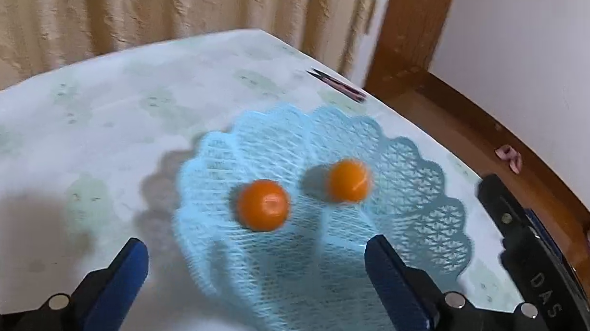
Is a gripper opening of 80 mm wide enough to fit around the small orange seen at (263, 202)?
A) No
B) Yes
Answer: B)
Relative to the light blue lattice basket seen at (298, 282), how far left/right, up/down and forward/back is the small orange seen at (263, 202), using the camera's directions?
A) right: 25 mm, down: 57 mm, forward: 15 mm
B) right: 25 mm, up: 57 mm, forward: 15 mm
C) left: 25 mm, up: 57 mm, forward: 15 mm
D) left: 25 mm, down: 57 mm, forward: 15 mm
Answer: C)
